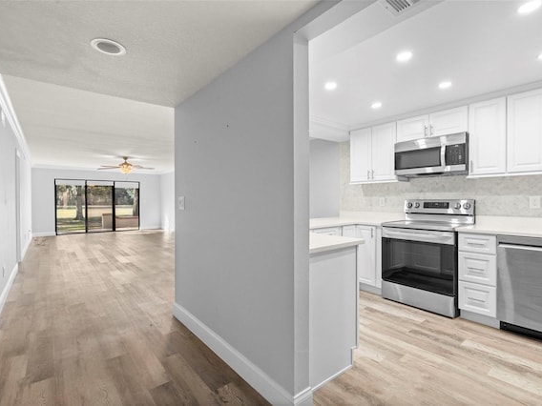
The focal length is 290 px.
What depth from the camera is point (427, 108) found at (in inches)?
134

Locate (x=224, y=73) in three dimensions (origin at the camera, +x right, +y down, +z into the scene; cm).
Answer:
(-34, -94, 211)

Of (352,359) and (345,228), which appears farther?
(345,228)

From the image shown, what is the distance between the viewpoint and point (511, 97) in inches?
113

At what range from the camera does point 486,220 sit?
3.22 metres

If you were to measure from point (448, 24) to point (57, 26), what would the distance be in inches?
89.4

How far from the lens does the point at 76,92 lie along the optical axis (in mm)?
3166

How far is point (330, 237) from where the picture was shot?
212 cm

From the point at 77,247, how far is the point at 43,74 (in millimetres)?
6189

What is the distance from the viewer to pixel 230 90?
206 cm

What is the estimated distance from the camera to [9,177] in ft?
13.1

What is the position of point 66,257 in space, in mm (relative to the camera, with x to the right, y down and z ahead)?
(-4126, 1106, 5818)

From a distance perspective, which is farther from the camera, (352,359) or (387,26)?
(352,359)

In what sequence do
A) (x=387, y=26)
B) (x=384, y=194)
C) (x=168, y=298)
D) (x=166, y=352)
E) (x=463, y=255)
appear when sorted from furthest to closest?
(x=384, y=194)
(x=168, y=298)
(x=463, y=255)
(x=166, y=352)
(x=387, y=26)

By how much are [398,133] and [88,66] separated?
3.37 m

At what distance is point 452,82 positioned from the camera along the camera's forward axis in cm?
272

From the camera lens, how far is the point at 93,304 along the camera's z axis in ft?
10.6

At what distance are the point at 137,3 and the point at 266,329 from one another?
1.86 m

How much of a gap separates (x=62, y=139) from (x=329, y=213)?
5167 millimetres

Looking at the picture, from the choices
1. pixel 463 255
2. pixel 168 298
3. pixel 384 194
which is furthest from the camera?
pixel 384 194

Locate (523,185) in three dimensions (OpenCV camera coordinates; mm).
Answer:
(2577, -180, 2997)

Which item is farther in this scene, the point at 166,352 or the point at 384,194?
the point at 384,194

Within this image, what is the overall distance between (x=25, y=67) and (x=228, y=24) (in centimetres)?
154
